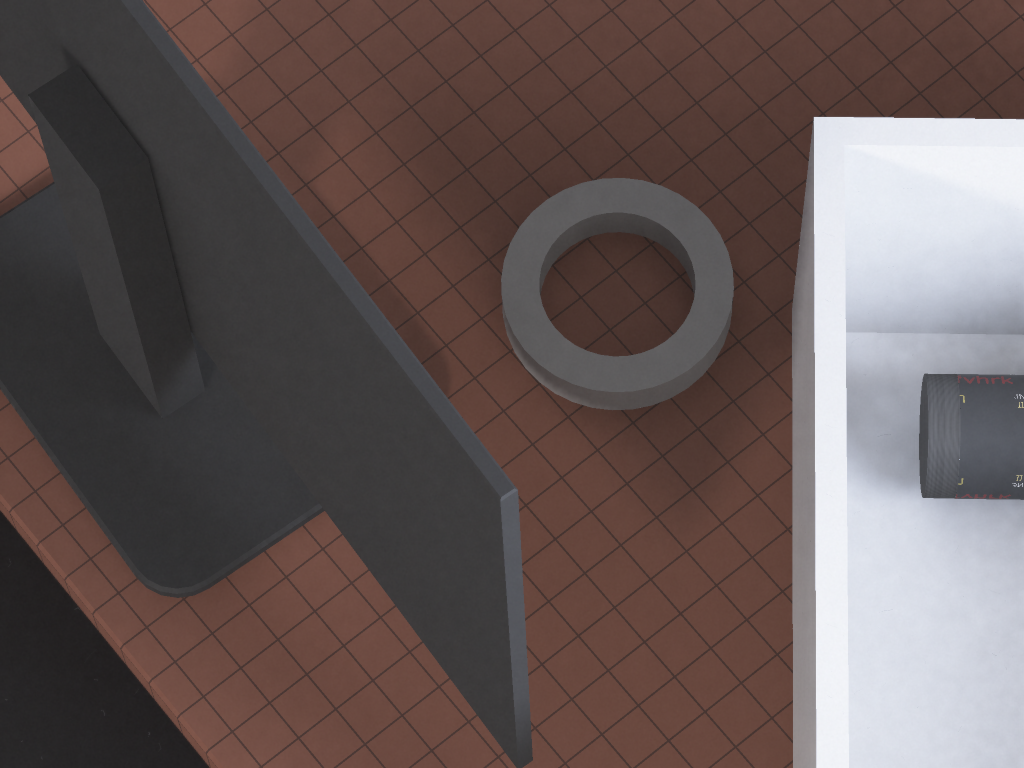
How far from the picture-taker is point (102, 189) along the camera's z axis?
173.4cm

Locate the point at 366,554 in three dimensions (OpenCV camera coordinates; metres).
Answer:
(-0.066, 0.078, 1.861)

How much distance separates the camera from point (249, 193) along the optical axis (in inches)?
62.57

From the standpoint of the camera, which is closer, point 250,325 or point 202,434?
point 250,325

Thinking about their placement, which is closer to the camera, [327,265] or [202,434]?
[327,265]

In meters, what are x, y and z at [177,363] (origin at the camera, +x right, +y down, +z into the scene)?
(-0.158, -0.010, 1.938)

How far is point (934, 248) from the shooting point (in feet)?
6.24

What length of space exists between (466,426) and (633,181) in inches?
19.83

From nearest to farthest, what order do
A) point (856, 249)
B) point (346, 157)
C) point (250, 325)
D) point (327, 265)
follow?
point (327, 265), point (250, 325), point (856, 249), point (346, 157)

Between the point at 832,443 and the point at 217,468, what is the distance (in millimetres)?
359

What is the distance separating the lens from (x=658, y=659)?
1943 millimetres

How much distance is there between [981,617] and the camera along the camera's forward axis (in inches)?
76.55

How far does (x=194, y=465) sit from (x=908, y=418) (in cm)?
34.6

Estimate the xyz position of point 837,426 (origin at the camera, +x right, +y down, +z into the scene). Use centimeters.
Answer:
(13.9, 1.8, 175.0)

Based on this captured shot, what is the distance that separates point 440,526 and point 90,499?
36.0cm

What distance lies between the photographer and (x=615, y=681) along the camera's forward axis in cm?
194.0

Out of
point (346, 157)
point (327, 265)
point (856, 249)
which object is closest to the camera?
point (327, 265)

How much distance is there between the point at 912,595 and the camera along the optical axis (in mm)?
1949

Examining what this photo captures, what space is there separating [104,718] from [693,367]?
856 mm

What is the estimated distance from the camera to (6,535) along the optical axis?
108.88 inches

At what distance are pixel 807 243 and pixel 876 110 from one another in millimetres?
217

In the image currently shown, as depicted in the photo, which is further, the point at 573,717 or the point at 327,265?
the point at 573,717

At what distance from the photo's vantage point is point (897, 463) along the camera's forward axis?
1.97 m
